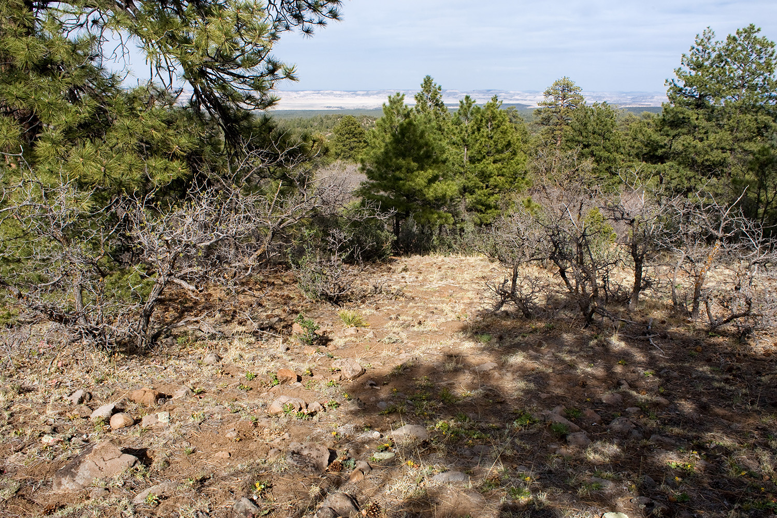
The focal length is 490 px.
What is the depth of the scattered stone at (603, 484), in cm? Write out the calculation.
Edge pixels: (591, 477), (613, 488)
Physical size ≈ 14.7 cm
Apparent size = √((613 − 591)² + (488 − 477)²) = 25 px
Depth = focal length × physical size ÷ apparent size = 490 × 14.7 ÷ 25 = 288.1 cm
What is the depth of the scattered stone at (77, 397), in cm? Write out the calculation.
Edge pixels: (67, 399), (90, 393)
Physical size ≈ 19.1 cm
Apparent size = √((90 − 67)² + (399 − 393)²) = 24 px
Depth = focal length × physical size ÷ apparent size = 490 × 19.1 ÷ 24 = 390.0 cm
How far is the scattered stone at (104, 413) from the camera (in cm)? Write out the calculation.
Edge pixels: (90, 416), (115, 409)
Physical size ≈ 19.3 cm
Apparent size = √((115 − 90)² + (416 − 409)²) = 26 px
Depth = focal length × physical size ÷ apparent size = 490 × 19.3 ÷ 26 = 363.7 cm
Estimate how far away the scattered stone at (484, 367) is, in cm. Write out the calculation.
Edge pixels: (474, 371), (497, 363)
Physical size ≈ 24.3 cm
Apparent size = √((497 − 474)² + (371 − 363)²) = 24 px
Depth = focal length × physical size ÷ apparent size = 490 × 24.3 ÷ 24 = 496.1 cm
